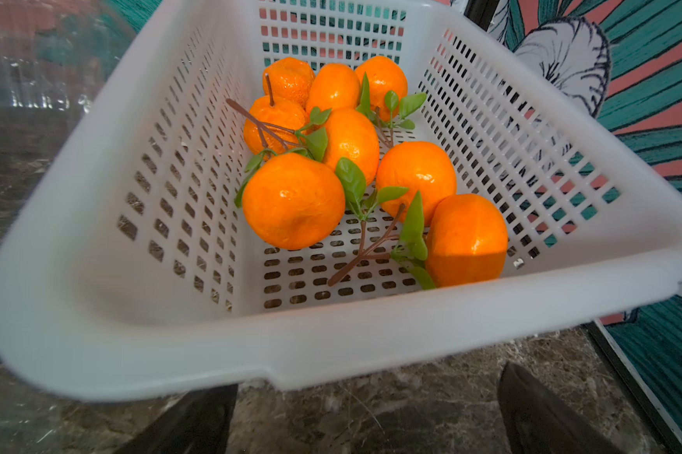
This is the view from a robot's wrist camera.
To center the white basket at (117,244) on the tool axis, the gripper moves 7.9cm left and 4.7cm up.
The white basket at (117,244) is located 9.2cm from the end effector's fingertips.
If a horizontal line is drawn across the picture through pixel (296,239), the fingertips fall below it.
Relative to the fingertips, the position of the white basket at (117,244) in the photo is higher.
